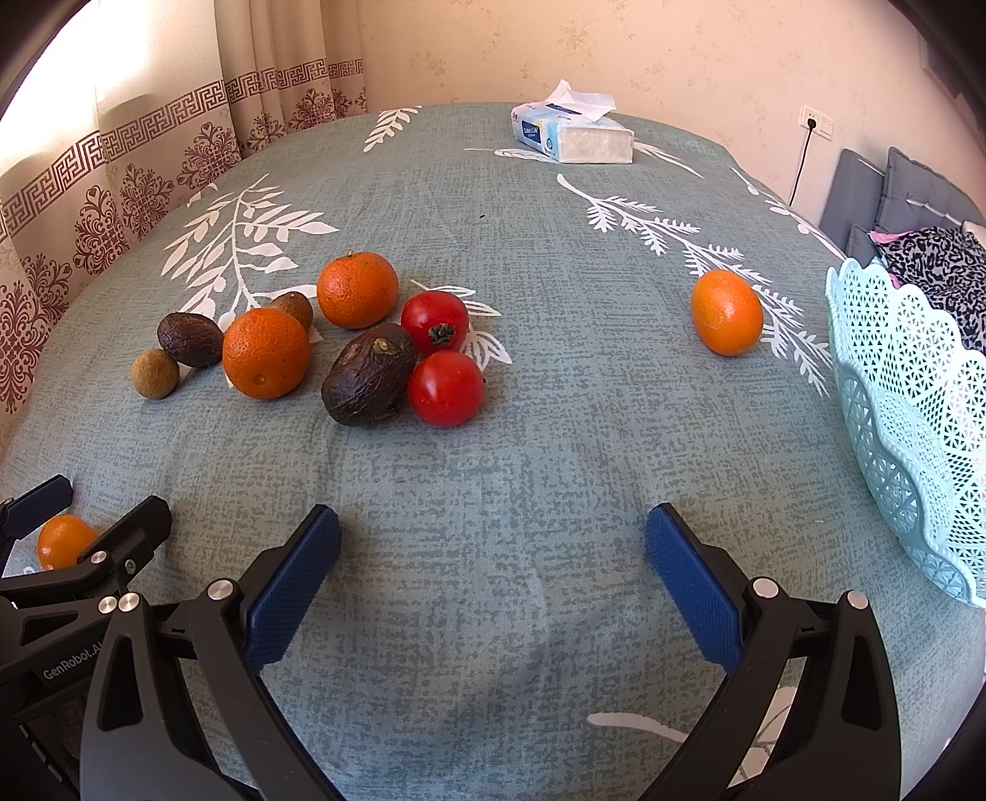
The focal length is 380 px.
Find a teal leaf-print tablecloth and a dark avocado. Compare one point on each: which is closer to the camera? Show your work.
Teal leaf-print tablecloth: at (555, 246), depth: about 21.4 cm
Dark avocado: at (368, 382), depth: about 12.1 cm
Comparison: 12.1 < 21.4
Closer: dark avocado
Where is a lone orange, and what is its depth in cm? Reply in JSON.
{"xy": [728, 313], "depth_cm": 14.0}
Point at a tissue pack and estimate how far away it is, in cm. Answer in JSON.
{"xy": [574, 135], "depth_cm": 29.3}
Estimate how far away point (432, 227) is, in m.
0.23
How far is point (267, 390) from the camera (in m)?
0.14
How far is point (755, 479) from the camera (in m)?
0.12
